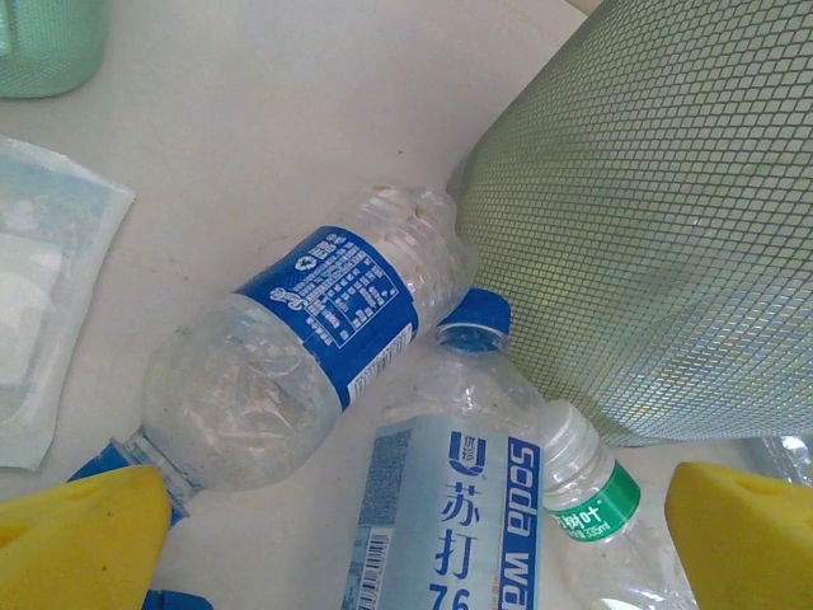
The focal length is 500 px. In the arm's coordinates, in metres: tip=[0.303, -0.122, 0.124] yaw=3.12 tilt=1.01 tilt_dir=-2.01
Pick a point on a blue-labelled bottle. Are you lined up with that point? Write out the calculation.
Blue-labelled bottle: pixel (324, 331)
Where the gripper would land if lowered vertically: (251, 514)
Gap right in the image ≈ -0.001 m
Gap up in the image ≈ 0.050 m
Image right, in the arm's axes = (cos(yaw), sin(yaw)) = (cos(3.12), sin(3.12)) = (-1.000, 0.022)
Image up, in the arm's axes = (-sin(yaw), cos(yaw)) = (-0.022, -1.000)
Move = gap right · image right + gap up · image up = -0.001 · (-1.000, 0.022) + 0.050 · (-0.022, -1.000) = (0.000, -0.050) m
New position = tip + move = (0.303, -0.122) + (0.000, -0.050) = (0.303, -0.172) m
Length of the move = √(0.000² + (-0.050)²) = 0.050 m
Lined up (within 0.02 m)? 0.050 ≥ 0.02, so no
